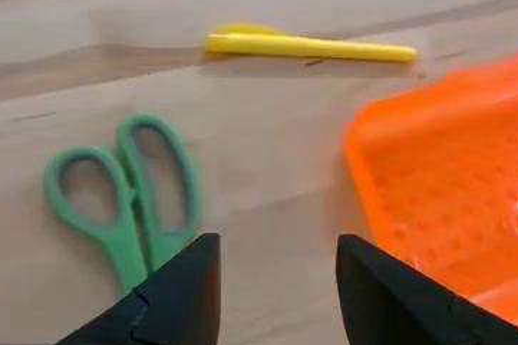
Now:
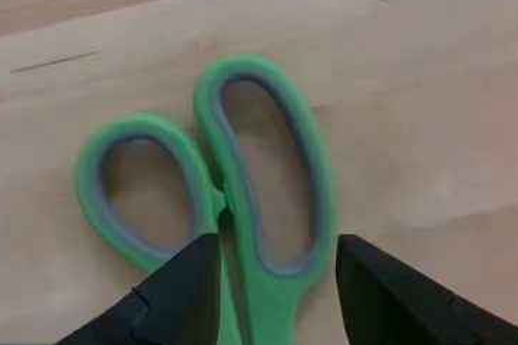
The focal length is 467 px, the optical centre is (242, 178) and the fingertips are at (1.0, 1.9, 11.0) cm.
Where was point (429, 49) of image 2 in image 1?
[245, 113]
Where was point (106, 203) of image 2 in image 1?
[65, 198]
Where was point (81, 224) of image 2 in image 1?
[46, 212]
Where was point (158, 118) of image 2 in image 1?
[97, 147]
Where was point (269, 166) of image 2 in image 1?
[161, 175]
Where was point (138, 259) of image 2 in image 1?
[88, 231]
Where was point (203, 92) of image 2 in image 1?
[122, 133]
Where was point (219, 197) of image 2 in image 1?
[132, 192]
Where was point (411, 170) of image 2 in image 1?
[239, 177]
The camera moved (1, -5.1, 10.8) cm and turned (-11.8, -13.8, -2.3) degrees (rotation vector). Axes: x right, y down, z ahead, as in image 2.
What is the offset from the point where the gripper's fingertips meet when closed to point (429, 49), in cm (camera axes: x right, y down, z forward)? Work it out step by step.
Match in image 1: (245, 113)
Lens distortion: small
With the camera's turn undone = (245, 113) rotated by (11.8, 13.8, 2.3) degrees = (369, 9)
Disparity in x = 369 − 429 = -60 px
Pixels from centre = 369 − 242 = 127 px
Depth = (focal length × move right − pixels from centre × move ahead) ÷ disparity = (467 × 1 − 127 × 10.8) ÷ (-60) = (467 − 1371.6) ÷ (-60) = -904.6 ÷ (-60) = 15.1 cm
Right of the camera = (x − centre x) × depth ÷ focal length = (429 − 242) × 15.1 ÷ 467 = 6.0 cm
Down from the camera = (y − centre y) × depth ÷ focal length = (49 − 178) × 15.1 ÷ 467 = -4.2 cm
From the fingertips = (right, down, depth) − fingertips = (6.0, -4.2, 15.1) − (1.0, 1.9, 11.0) = (5.0, -6.1, 4.1) cm
If I closed now, would that point be between the fingertips? no
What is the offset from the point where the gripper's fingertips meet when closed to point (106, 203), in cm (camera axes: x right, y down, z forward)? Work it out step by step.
Match in image 1: (65, 198)
Lens distortion: small
With the camera's turn undone = (65, 198) rotated by (11.8, 13.8, 2.3) degrees = (185, 98)
Disparity in y = 98 − 203 = -105 px
Pixels from centre = 98 − 178 = -80 px
Depth = (focal length × move down − pixels from centre × move ahead) ÷ disparity = (467 × (-5.1) − (-80) × 10.8) ÷ (-105) = (-2381.7 − (-864)) ÷ (-105) = -1517.7 ÷ (-105) = 14.5 cm
Right of the camera = (x − centre x) × depth ÷ focal length = (106 − 242) × 14.5 ÷ 467 = -4.2 cm
Down from the camera = (y − centre y) × depth ÷ focal length = (203 − 178) × 14.5 ÷ 467 = 0.8 cm
From the fingertips = (right, down, depth) − fingertips = (-4.2, 0.8, 14.5) − (1.0, 1.9, 11.0) = (-5.2, -1.1, 3.5) cm
If I closed now, would that point be between the fingertips? no
